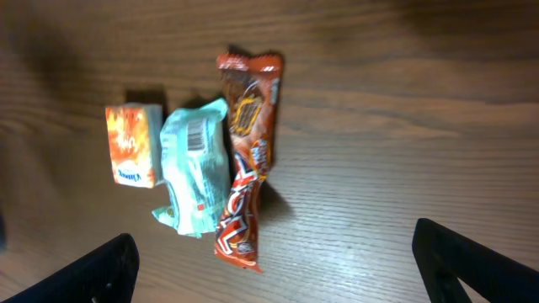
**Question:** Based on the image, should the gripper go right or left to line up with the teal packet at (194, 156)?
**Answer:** left

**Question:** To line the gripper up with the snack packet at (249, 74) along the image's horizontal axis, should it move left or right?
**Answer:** left

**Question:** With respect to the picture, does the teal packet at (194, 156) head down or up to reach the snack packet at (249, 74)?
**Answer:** up

